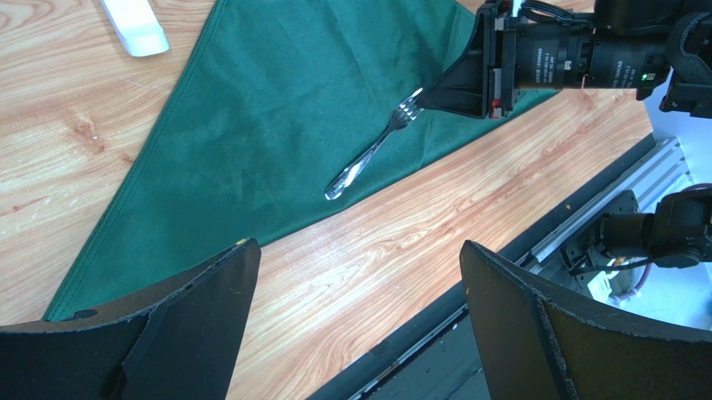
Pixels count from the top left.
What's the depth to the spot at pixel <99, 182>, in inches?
10.9
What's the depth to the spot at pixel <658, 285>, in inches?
23.9
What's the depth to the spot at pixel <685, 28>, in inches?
9.6
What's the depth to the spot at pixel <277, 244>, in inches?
13.1
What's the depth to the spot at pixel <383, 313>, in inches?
14.8
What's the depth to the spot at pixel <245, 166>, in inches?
12.8
